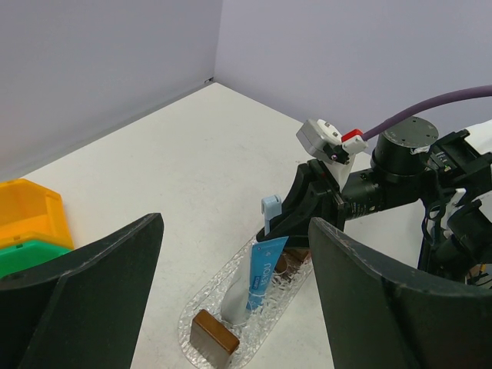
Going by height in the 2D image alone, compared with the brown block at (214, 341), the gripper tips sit higher.
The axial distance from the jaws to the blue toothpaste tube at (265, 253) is 8.5 cm.
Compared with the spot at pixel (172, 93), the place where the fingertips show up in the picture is lower.
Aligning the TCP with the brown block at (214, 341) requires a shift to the left.
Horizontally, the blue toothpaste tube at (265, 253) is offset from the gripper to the right.
